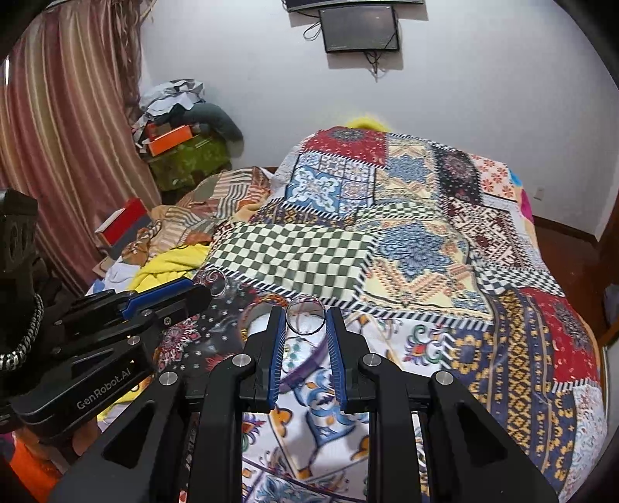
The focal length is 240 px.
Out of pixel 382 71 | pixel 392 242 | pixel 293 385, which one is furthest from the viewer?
pixel 382 71

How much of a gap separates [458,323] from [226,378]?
0.812 ft

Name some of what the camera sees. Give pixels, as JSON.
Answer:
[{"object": "plain silver band ring", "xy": [306, 319]}]

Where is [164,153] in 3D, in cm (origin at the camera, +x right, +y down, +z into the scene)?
(-87.0, -65.2, 123.2)

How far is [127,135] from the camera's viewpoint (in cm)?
121.2

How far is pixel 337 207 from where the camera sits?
0.55 metres

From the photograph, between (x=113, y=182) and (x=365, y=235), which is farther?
(x=113, y=182)

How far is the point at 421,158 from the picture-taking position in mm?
576

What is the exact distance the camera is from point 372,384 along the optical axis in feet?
0.23

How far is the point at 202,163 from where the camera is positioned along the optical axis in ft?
4.61

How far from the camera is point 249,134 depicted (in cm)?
150.8

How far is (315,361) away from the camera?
22.4cm

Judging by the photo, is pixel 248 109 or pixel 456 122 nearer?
pixel 456 122

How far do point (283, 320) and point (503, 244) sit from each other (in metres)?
0.56

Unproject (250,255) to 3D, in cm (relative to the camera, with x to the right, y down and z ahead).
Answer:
(-7.7, 0.0, 35.6)

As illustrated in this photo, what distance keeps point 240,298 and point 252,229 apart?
123 mm

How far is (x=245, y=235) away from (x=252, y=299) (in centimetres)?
11.5

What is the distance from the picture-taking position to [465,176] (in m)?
0.52
